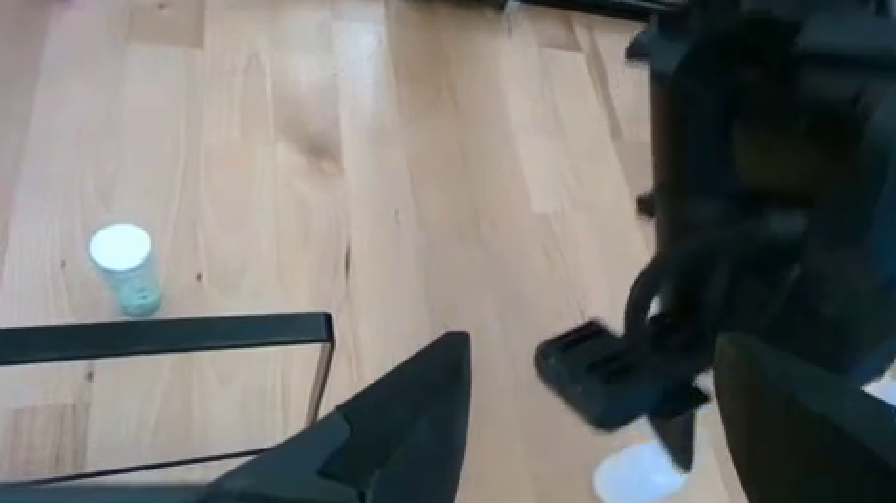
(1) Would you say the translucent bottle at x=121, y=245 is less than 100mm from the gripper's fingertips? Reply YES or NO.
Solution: NO
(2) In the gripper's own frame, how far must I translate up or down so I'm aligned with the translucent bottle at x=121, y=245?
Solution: 42mm down
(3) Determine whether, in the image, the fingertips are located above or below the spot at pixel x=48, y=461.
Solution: above
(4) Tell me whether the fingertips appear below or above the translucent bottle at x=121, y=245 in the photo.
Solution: below
